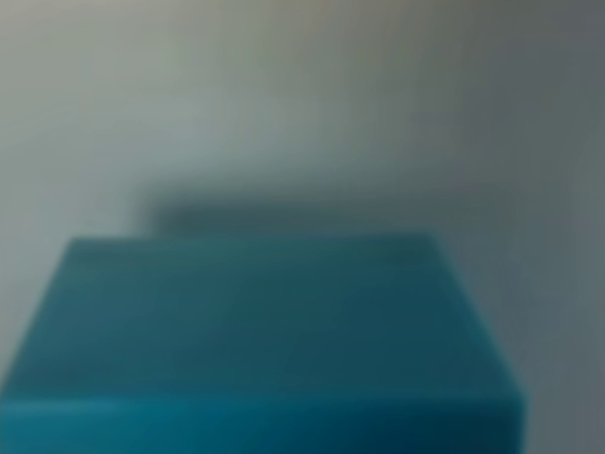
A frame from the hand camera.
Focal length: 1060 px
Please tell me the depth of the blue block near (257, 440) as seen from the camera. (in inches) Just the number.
3.4
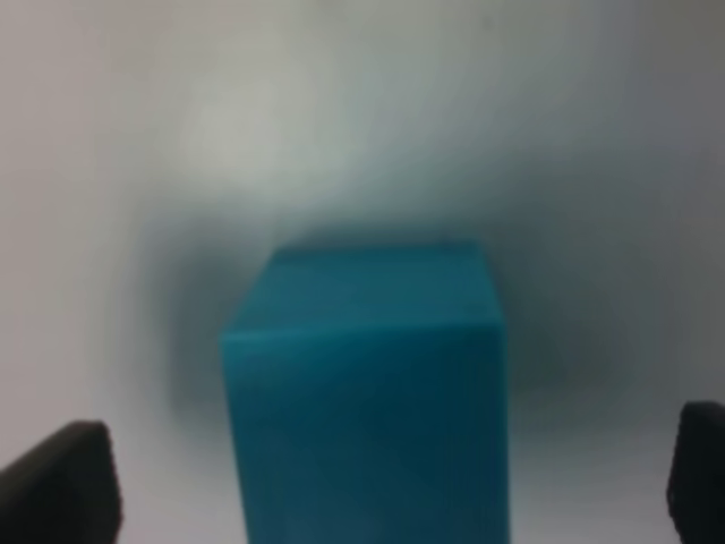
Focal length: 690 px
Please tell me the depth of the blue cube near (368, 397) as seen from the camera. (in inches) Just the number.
4.0
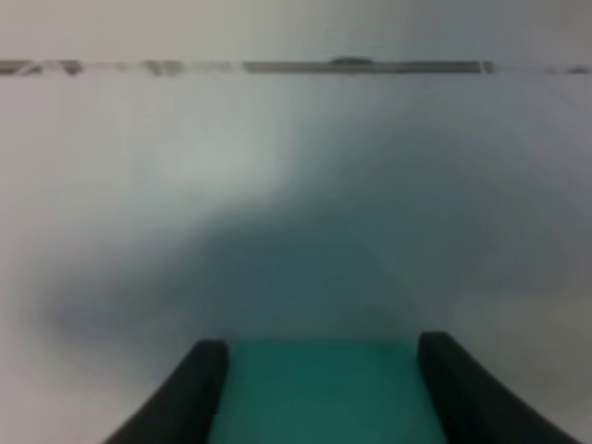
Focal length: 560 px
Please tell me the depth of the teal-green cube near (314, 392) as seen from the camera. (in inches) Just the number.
4.5
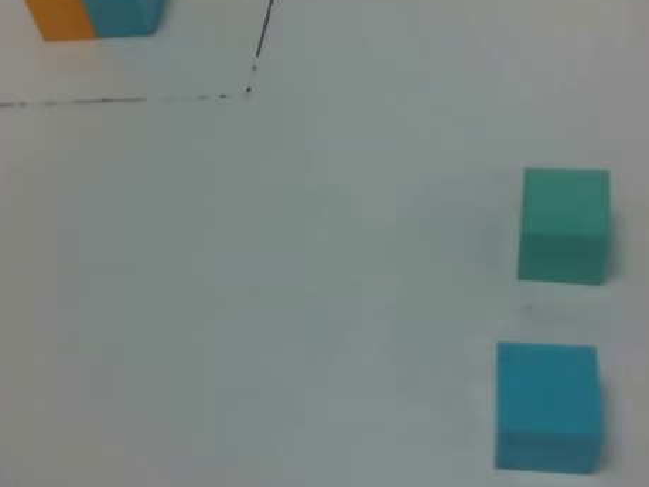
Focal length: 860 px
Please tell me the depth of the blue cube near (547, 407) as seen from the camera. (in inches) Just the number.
13.8
